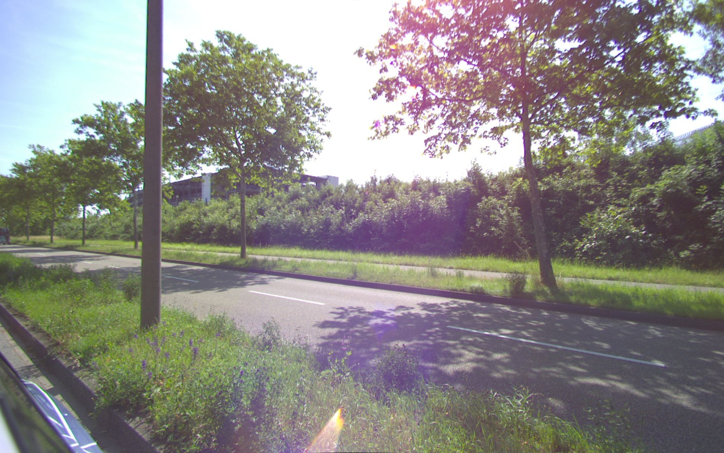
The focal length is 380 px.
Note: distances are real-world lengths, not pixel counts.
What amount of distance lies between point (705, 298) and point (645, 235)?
10898 mm

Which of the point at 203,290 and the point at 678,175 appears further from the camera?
the point at 678,175

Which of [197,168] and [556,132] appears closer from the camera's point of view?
[556,132]

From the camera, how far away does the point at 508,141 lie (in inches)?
529

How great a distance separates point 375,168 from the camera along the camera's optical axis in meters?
37.5

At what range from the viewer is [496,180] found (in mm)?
27677

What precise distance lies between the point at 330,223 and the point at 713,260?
74.1 ft

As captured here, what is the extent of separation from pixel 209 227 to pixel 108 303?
1544 inches

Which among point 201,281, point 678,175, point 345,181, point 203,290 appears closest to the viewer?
point 203,290

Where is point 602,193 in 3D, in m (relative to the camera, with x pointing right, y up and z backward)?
(14.17, 1.78, -21.65)

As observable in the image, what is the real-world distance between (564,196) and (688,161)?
6.30 meters

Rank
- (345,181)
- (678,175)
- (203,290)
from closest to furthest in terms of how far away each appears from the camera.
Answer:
(203,290), (678,175), (345,181)

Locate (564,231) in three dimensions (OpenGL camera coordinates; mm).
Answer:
(11558, -317, -20913)

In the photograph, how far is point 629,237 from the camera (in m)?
16.5

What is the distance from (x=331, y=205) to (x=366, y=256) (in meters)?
13.5

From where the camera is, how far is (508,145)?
13.4 meters

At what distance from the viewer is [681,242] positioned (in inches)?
680

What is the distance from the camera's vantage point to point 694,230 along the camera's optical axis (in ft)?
56.1

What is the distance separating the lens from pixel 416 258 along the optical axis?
21.1m

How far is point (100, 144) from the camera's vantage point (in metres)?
30.1

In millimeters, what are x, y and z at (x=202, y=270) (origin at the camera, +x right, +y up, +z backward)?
(-6926, -1981, -16916)

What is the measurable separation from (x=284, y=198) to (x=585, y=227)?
3399 centimetres

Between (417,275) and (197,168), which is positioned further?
(197,168)
